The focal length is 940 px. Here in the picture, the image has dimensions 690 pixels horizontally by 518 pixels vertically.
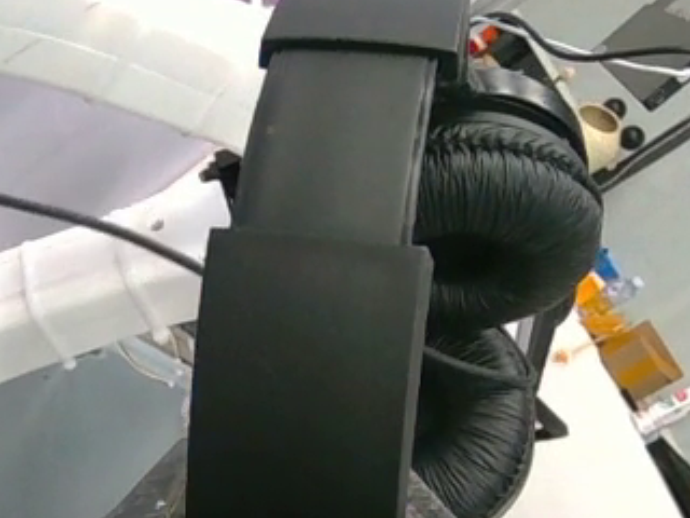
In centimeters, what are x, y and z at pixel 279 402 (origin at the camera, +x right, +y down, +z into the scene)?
(-0.8, 1.6, 10.5)

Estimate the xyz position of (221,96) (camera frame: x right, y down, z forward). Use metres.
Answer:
(-0.050, -0.065, 0.381)

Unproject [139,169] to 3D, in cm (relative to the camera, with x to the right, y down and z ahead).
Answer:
(-17.7, -7.6, 80.2)

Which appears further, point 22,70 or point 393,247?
point 22,70

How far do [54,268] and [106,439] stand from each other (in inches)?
15.70

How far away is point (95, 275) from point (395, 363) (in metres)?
0.369

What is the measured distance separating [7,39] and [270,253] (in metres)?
0.247

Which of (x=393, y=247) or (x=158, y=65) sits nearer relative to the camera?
(x=393, y=247)

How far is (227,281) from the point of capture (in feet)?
0.361

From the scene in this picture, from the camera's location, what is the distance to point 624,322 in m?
2.643

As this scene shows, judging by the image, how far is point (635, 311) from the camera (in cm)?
274.9

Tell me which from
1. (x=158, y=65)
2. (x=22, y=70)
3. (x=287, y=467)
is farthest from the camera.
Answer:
(x=158, y=65)

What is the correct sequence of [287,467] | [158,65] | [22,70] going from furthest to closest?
[158,65] → [22,70] → [287,467]

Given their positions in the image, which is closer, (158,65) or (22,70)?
(22,70)

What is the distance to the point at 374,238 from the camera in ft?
0.375

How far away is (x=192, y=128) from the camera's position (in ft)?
1.292

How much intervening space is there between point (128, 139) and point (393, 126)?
68.2 centimetres

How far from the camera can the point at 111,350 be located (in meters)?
0.901

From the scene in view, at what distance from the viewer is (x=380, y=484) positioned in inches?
4.07

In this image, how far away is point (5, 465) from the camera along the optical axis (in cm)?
69.2

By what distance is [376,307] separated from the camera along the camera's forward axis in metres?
0.107

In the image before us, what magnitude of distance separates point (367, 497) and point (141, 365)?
84.5cm
